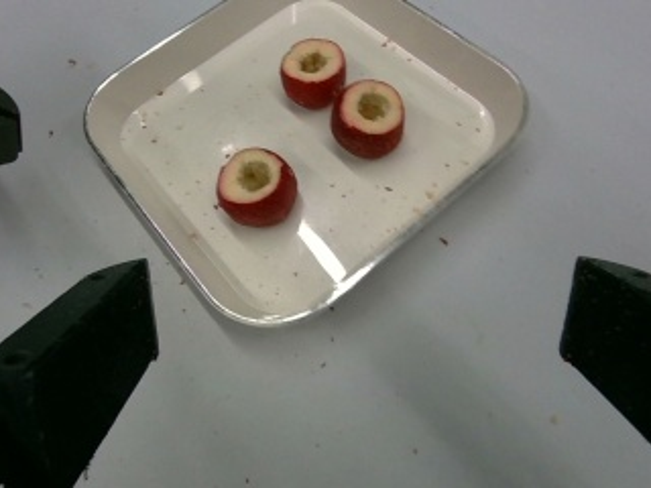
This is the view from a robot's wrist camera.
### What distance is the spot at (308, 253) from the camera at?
6.8 inches

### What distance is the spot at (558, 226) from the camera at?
6.7 inches

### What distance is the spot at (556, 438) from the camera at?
5.6 inches

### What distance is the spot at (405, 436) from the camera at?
5.8 inches

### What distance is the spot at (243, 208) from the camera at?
6.4 inches

